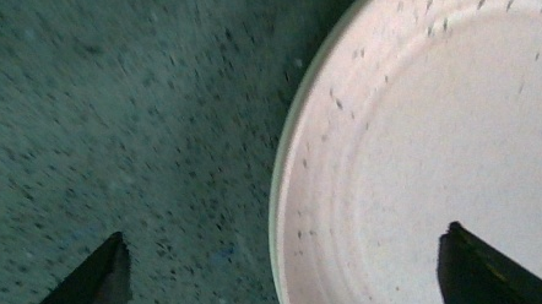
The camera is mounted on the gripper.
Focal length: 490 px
1. What direction, left or right, puts the gripper in line with the cream-beige plate at column 462, row 98?
A: left
B: right
B: right
2. Approach-axis distance from fingertips to the cream-beige plate at column 462, row 98, please.
A: 0.070 m
B: 0.111 m
B: 0.111 m
